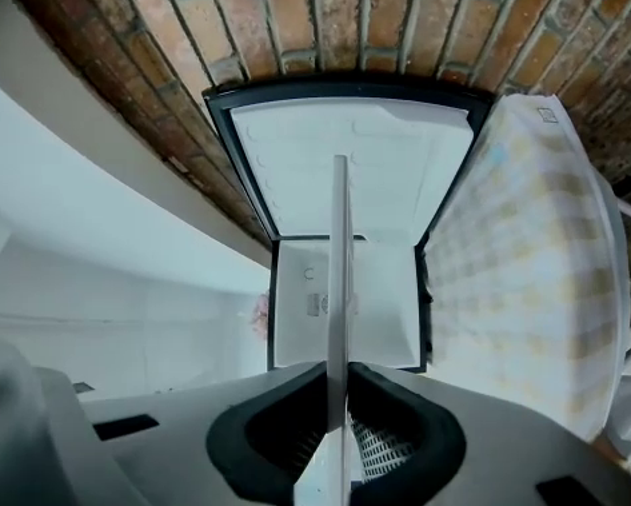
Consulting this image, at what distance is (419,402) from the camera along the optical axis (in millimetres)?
55

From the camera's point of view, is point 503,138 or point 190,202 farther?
point 190,202

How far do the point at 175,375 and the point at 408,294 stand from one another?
3236 millimetres

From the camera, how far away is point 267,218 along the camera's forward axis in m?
0.520

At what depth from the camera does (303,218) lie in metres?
0.522

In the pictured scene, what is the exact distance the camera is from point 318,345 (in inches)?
27.97

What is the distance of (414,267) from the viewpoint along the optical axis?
1.871ft

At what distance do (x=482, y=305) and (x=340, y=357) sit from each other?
0.361 metres

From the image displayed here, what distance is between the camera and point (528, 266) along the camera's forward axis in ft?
0.630

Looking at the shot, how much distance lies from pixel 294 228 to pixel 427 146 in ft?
1.259

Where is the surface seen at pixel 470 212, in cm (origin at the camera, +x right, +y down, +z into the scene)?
(31.5, -8.8, 34.2)

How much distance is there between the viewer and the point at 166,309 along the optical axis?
88.51 inches

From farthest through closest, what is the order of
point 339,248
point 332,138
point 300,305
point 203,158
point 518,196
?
point 300,305 → point 203,158 → point 332,138 → point 518,196 → point 339,248

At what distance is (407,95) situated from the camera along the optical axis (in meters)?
0.241

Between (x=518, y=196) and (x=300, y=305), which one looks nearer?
(x=518, y=196)

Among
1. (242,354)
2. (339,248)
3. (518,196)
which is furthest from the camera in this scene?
(242,354)

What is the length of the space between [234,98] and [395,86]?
0.786 ft

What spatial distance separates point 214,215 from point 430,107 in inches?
25.70

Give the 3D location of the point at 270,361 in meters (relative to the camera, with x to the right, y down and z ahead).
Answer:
(-0.135, 0.305, 0.530)

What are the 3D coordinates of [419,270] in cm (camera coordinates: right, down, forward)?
(31.7, 5.1, 56.4)

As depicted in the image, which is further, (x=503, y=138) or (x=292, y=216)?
(x=292, y=216)

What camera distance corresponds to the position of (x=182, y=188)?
0.489 metres

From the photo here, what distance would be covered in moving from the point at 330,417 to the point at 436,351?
0.520m
